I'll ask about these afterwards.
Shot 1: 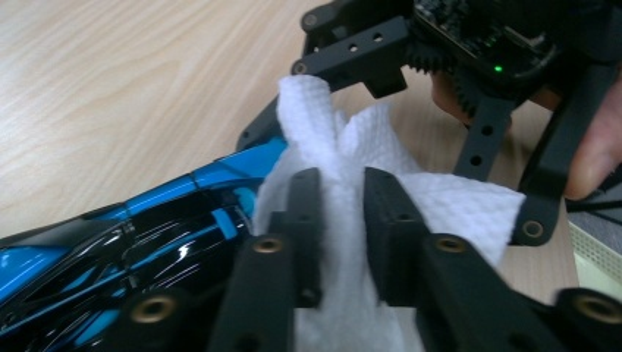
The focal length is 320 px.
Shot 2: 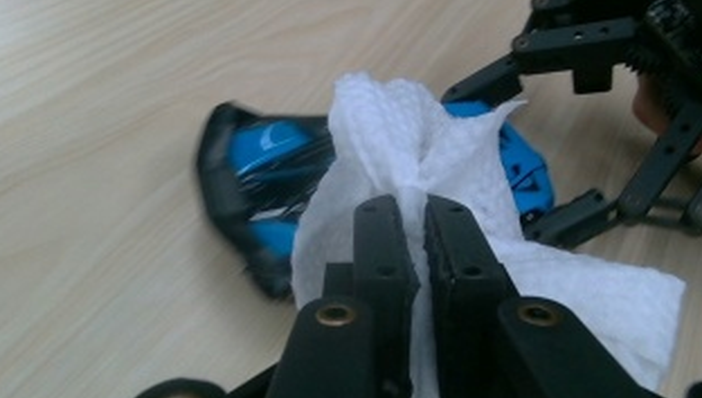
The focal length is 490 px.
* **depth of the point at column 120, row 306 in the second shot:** 15.9 centimeters
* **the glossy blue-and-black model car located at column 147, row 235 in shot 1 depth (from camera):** 9.7 centimeters
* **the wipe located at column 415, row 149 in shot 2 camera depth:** 9.9 centimeters
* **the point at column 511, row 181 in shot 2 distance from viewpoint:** 20.1 centimeters
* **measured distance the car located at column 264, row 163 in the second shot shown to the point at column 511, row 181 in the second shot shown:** 10.2 centimeters
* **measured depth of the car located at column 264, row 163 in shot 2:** 16.8 centimeters
